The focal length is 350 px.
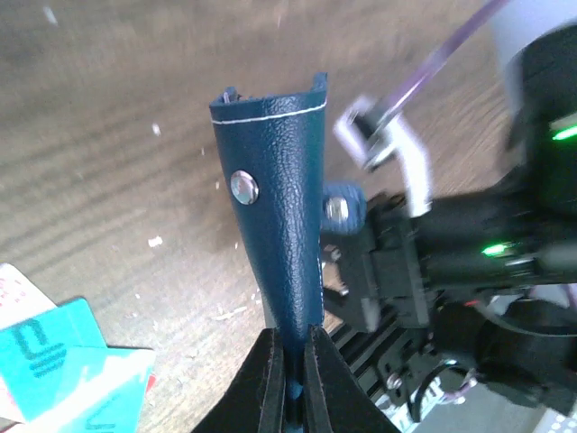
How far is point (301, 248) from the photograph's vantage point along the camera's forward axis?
0.231 feet

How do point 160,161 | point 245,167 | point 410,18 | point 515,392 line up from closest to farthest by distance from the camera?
point 245,167 → point 160,161 → point 515,392 → point 410,18

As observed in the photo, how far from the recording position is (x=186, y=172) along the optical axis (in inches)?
10.11

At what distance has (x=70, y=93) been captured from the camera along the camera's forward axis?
21.7 centimetres

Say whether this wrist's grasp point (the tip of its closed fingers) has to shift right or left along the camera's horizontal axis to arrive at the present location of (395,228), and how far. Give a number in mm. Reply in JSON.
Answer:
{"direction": "right", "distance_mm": 51}

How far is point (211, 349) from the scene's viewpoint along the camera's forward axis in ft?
0.897

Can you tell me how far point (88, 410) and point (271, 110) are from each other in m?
0.257

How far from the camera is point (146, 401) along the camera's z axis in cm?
25.0

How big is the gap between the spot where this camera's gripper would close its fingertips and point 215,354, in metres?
0.203

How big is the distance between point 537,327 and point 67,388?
0.363 meters

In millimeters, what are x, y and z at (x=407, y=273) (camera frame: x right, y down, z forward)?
(59, 27, 179)

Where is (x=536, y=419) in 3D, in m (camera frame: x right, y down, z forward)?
(0.380, 0.310, 0.543)

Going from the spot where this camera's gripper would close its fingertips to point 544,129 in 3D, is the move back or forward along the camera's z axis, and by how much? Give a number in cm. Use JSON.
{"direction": "forward", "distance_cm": 3.8}

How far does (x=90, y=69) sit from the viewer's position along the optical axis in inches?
8.75

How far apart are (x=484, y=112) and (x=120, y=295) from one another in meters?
0.460

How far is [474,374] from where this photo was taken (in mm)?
340

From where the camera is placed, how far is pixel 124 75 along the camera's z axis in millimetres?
233

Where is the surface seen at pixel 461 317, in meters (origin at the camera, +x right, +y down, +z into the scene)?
(0.176, 0.102, 0.365)

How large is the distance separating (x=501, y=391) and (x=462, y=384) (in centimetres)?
14.0

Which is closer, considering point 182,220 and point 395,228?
point 395,228

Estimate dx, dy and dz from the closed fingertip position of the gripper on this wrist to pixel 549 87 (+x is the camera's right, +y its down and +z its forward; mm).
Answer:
(91, -82, 29)

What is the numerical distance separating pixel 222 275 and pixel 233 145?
0.724ft

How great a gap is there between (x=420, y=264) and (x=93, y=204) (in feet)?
0.675

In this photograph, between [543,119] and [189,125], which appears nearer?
[543,119]

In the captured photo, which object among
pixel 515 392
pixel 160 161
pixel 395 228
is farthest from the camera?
pixel 515 392

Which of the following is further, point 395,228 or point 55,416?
point 55,416

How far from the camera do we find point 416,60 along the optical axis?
37.8cm
